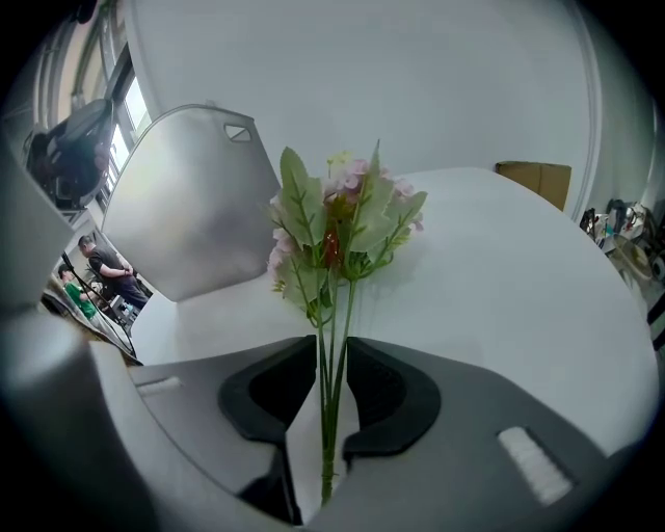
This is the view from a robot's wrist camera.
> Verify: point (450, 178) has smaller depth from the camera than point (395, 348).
Nope.
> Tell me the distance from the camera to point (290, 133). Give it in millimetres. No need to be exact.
465
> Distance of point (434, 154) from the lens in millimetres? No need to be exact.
435
